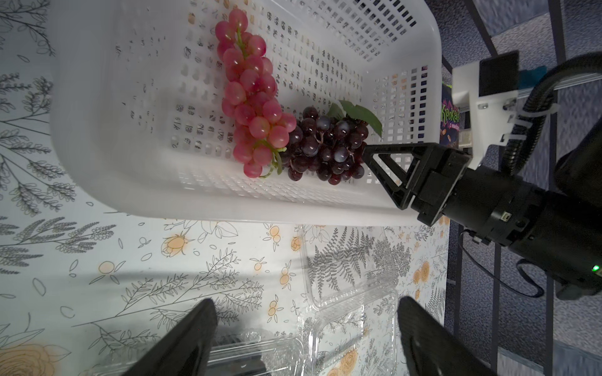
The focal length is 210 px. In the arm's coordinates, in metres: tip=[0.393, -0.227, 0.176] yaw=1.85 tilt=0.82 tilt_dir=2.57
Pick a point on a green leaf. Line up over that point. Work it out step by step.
Green leaf: pixel (358, 114)
Going straight down, the gripper lands at: (208, 244)
Offset right in the image ≈ 0.159 m
Offset up in the image ≈ 0.142 m
Image right, in the arm's axes = (cos(yaw), sin(yaw)) = (cos(1.85), sin(1.85)) = (-0.276, 0.961)
Image up, in the arm's axes = (-sin(yaw), cos(yaw)) = (-0.961, -0.276)
Move = offset right × image right + offset up × image up = 0.159 × (-0.276, 0.961) + 0.142 × (-0.961, -0.276) = (-0.180, 0.114) m
Goal = tip + move = (0.393, -0.227) + (-0.180, 0.114) = (0.213, -0.113) m
Length of the move = √((-0.180)² + 0.114²) = 0.213 m
Lined up to begin with (within 0.02 m)? 0.213 ≥ 0.02, so no
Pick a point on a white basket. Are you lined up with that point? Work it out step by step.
White basket: pixel (143, 129)
Going straight down, the gripper lands at: (208, 244)
Offset right in the image ≈ -0.055 m
Offset up in the image ≈ 0.100 m
Image right, in the arm's axes = (cos(yaw), sin(yaw)) = (cos(1.85), sin(1.85)) = (-0.276, 0.961)
Image up, in the arm's axes = (-sin(yaw), cos(yaw)) = (-0.961, -0.276)
Move = offset right × image right + offset up × image up = -0.055 × (-0.276, 0.961) + 0.100 × (-0.961, -0.276) = (-0.081, -0.080) m
Goal = tip + move = (0.393, -0.227) + (-0.081, -0.080) = (0.312, -0.307) m
Length of the move = √((-0.081)² + (-0.080)²) = 0.114 m
Lined up (within 0.02 m)? 0.114 ≥ 0.02, so no
